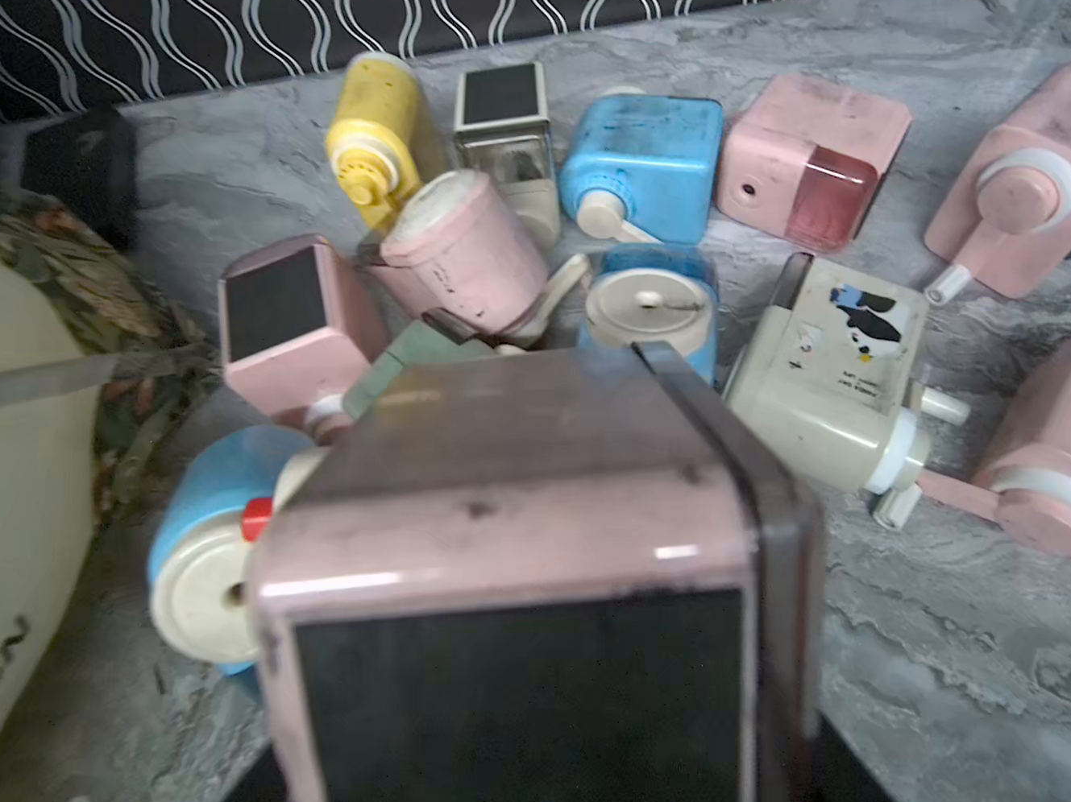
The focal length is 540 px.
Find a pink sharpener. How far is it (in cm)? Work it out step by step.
Pixel: (814, 142)
Edge pixels: (731, 127), (879, 185)
Size in the image = √((879 - 731)² + (185 - 127)²) = 159 px
Physical size ≈ 7.8 cm
Distance from the camera = focal length × physical size / size in the image = 540 × 7.8 / 159 = 26.5 cm
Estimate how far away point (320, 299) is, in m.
0.233
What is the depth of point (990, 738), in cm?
19.4
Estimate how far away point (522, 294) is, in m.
0.256
